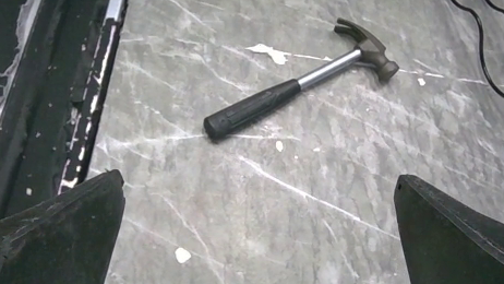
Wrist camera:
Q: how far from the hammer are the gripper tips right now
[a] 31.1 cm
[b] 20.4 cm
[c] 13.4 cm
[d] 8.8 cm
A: b
